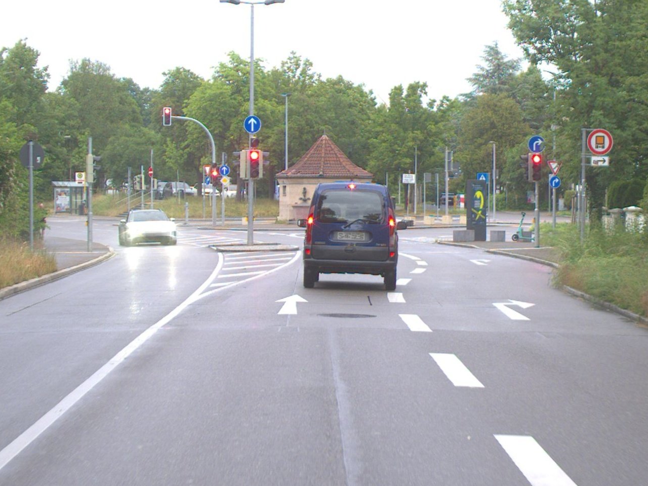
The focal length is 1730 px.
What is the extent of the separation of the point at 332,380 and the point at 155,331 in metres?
5.13

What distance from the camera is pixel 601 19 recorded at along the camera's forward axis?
53.8 meters

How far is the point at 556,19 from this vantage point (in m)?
51.9

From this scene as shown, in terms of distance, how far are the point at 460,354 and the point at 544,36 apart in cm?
3830

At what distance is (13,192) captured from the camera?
53038 mm

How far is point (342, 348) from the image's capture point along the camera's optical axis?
17.2 metres

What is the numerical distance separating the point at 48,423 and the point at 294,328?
836 cm

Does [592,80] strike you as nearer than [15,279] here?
No

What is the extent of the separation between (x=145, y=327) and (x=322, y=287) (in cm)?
876

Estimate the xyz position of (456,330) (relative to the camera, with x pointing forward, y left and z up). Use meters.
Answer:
(19.98, -1.53, -1.00)

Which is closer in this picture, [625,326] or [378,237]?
[625,326]

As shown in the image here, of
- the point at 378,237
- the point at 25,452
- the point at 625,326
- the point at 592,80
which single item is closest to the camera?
the point at 25,452

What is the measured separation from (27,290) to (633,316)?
433 inches

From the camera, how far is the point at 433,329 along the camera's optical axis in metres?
20.0

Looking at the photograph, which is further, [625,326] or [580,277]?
[580,277]

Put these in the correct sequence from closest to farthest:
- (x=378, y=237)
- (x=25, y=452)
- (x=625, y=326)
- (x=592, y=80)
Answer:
(x=25, y=452) → (x=625, y=326) → (x=378, y=237) → (x=592, y=80)

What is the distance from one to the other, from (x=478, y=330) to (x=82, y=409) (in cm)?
843

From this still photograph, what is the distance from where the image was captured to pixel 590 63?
5187cm

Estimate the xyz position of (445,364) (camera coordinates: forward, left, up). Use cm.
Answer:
(1594, -112, -110)

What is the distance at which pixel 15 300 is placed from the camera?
2633 centimetres

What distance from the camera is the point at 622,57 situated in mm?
52077

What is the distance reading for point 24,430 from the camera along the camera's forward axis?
11236mm

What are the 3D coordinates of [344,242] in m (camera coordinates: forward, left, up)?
(29.10, -0.35, 0.00)
